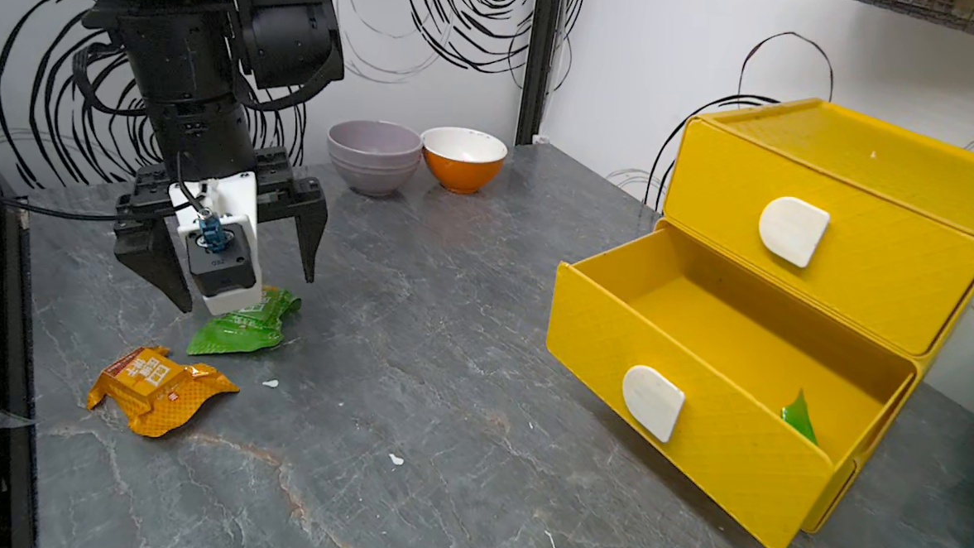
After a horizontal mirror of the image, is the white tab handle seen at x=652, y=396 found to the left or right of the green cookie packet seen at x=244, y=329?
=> Left
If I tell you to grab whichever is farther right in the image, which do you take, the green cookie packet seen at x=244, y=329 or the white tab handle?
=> The white tab handle
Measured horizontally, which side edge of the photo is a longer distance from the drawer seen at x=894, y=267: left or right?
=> Left
